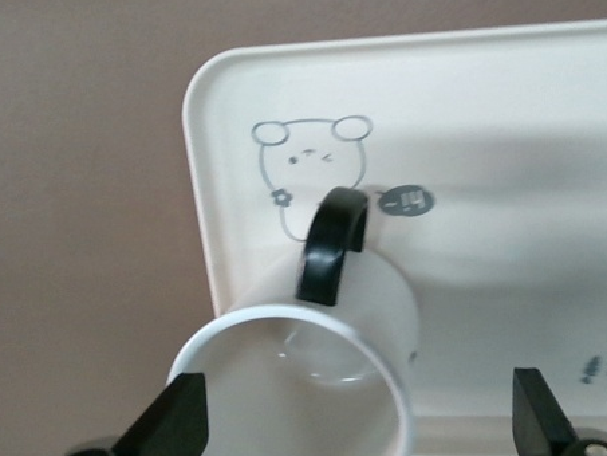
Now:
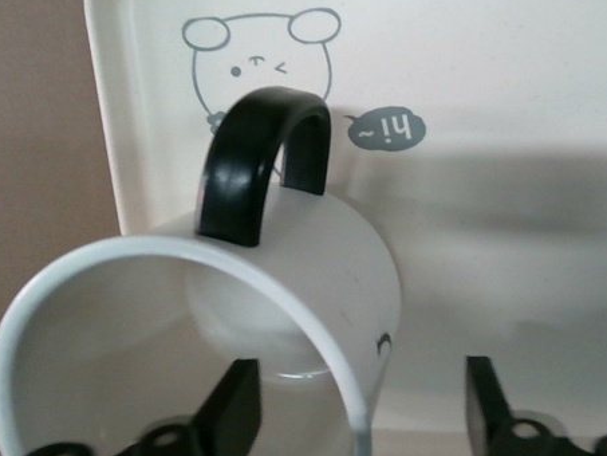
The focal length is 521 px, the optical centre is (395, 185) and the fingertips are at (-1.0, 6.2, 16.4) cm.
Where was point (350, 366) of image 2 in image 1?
[398, 382]
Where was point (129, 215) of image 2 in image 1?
[214, 266]
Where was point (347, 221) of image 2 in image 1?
[382, 271]
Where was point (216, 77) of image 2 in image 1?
[278, 163]
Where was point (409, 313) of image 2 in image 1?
[425, 331]
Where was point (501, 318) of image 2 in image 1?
[492, 333]
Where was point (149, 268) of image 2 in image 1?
[260, 324]
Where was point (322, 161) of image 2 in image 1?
[363, 228]
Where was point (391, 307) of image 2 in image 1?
[415, 331]
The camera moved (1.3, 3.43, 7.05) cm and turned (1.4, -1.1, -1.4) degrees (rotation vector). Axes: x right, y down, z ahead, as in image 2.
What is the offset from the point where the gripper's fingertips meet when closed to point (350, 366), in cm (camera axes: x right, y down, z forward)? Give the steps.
In image 1: (398, 382)
Lens distortion: small
With the camera's turn undone = (398, 382) rotated by (-1.4, 1.1, 1.4) degrees = (403, 397)
Parallax in x = 403 − 350 = 53 px
Pixels from centre = 403 − 395 = 8 px
Depth = (focal length × move right − pixels from centre × move ahead) / parallax = (521 × 1.3 − 8 × 7.05) / 53 = (677.3 − 56.4) / 53 = 620.9 / 53 = 11.7 cm
Right of the camera = (x − centre x) × depth / focal length = (350 − 395) × 11.7 / 521 = -1.0 cm
Down from the camera = (y − centre y) × depth / focal length = (366 − 185) × 11.7 / 521 = 4.1 cm
From the fingertips = (right, down, depth) − fingertips = (-1.0, 4.1, 11.7) − (-1.0, 6.2, 16.4) = (0.0, -2.1, -4.7) cm
If I closed now, would that point be between the fingertips? no
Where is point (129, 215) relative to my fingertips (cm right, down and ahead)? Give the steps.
In image 1: (214, 266)
Lens distortion: small
With the camera's turn undone = (214, 266) rotated by (-1.4, 1.1, 1.4) degrees = (222, 274)
Parallax in x = 222 − 129 = 93 px
Pixels from centre = 222 − 395 = -173 px
Depth = (focal length × move right − pixels from centre × move ahead) / parallax = (521 × 1.3 − (-173) × 7.05) / 93 = (677.3 − (-1219.65)) / 93 = 1896.95 / 93 = 20.4 cm
Right of the camera = (x − centre x) × depth / focal length = (129 − 395) × 20.4 / 521 = -10.4 cm
Down from the camera = (y − centre y) × depth / focal length = (215 − 185) × 20.4 / 521 = 1.2 cm
From the fingertips = (right, down, depth) − fingertips = (-10.4, 1.2, 20.4) − (-1.0, 6.2, 16.4) = (-9.4, -5.0, 4.0) cm
If I closed now, would that point be between the fingertips? no
